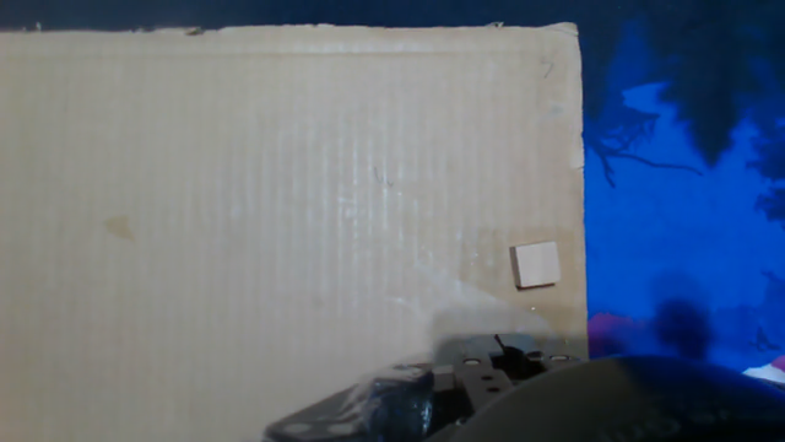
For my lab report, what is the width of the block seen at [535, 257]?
about 0.022 metres

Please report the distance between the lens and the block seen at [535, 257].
about 0.263 metres

